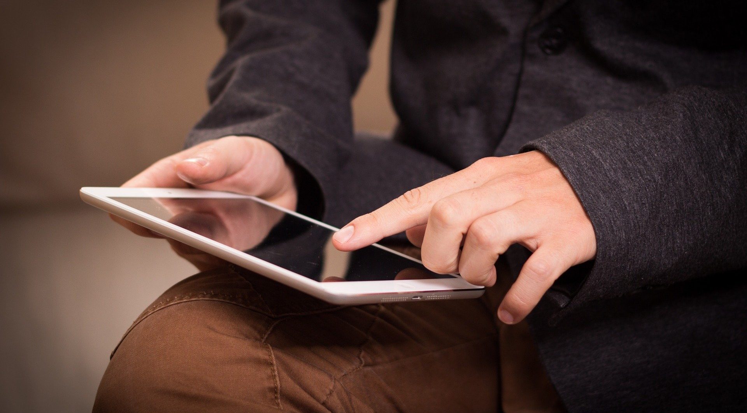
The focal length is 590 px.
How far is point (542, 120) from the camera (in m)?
0.426
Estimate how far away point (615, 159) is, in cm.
30.2
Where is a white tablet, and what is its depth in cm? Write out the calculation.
Position in the image: (281, 244)
Endpoints: (81, 190), (478, 295)
Size in pixels = √((478 - 81)² + (295 - 190)²) = 411 px
Actual size ≈ 22.5 cm
Distance = focal length · actual size / size in pixels = 590 · 22.5 / 411 = 32.3 cm
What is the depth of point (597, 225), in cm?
28.7
